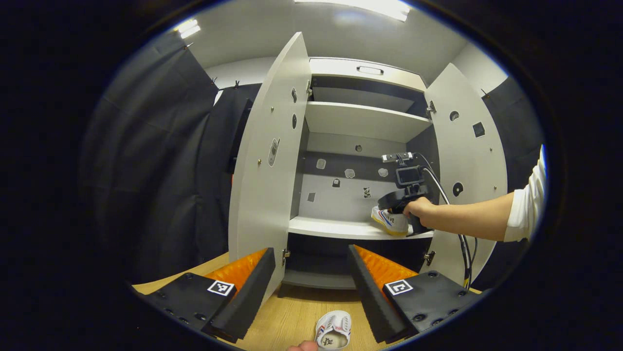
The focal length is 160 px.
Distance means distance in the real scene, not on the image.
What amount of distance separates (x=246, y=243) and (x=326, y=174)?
0.56 metres

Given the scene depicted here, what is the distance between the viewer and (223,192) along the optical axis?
94.8 centimetres

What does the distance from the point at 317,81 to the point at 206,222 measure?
1114 mm

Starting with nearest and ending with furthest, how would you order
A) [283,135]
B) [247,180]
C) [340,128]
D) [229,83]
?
[247,180] < [283,135] < [340,128] < [229,83]

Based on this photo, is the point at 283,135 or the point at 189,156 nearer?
the point at 283,135

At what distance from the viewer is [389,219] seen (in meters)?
0.39

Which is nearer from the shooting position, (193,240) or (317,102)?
(317,102)

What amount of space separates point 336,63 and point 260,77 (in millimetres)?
1042

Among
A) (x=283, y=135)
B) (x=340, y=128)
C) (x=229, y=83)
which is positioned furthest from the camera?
(x=229, y=83)

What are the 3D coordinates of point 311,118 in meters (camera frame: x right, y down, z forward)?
(0.003, -0.283, 0.604)

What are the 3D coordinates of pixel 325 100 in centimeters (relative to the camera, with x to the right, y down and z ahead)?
(7.5, -45.4, 70.0)

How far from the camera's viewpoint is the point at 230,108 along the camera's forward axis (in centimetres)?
101.7

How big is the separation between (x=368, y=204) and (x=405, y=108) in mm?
565

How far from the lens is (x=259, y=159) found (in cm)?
20.0

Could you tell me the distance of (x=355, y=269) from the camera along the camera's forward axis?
0.11 meters

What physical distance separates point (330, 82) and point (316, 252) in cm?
85.8

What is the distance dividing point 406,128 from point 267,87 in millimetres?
574

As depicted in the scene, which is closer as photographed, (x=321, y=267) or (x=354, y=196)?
(x=321, y=267)

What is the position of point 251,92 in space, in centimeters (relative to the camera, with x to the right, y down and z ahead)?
(-48.9, -80.4, 102.9)

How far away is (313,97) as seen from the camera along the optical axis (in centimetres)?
65.7

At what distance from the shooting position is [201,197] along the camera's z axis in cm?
82.7

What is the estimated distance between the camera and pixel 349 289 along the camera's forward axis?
368 mm

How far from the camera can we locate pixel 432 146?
431mm
